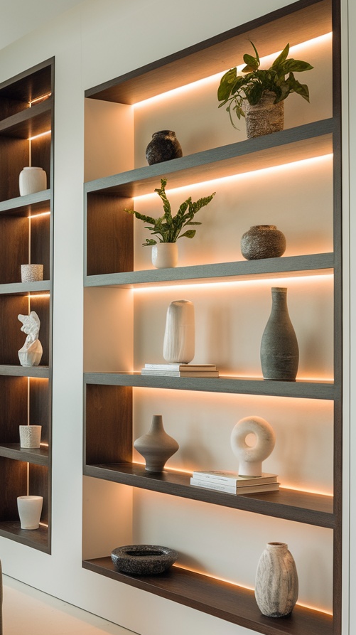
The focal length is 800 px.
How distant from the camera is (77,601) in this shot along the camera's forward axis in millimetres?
3987

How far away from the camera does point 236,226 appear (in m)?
3.55

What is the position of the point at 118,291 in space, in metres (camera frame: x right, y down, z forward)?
(-0.31, -0.13, 4.09)

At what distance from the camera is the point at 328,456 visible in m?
3.09

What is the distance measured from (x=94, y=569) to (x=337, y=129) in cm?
231

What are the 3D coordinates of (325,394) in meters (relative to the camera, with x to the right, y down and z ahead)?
(0.51, 0.27, 2.80)

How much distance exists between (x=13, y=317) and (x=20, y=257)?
1.26 ft

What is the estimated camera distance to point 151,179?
3.70 m

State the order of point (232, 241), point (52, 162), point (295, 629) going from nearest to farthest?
1. point (295, 629)
2. point (232, 241)
3. point (52, 162)

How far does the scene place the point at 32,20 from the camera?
3.77 metres

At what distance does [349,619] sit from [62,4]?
2.82 metres

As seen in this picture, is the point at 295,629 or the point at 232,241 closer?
the point at 295,629

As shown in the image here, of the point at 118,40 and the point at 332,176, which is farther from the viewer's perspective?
the point at 118,40

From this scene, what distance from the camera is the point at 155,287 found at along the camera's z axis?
13.0ft

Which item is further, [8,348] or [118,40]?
[8,348]

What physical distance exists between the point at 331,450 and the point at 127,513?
1.39 m

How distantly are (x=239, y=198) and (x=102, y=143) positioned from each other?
93 cm

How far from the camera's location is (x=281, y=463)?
129 inches

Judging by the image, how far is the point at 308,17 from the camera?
3.04m

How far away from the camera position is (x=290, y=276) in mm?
3231

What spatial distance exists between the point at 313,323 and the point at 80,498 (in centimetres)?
155

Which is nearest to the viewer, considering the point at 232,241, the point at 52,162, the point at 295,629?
the point at 295,629

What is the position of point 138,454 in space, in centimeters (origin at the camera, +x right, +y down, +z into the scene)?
(-20, 70, 407)
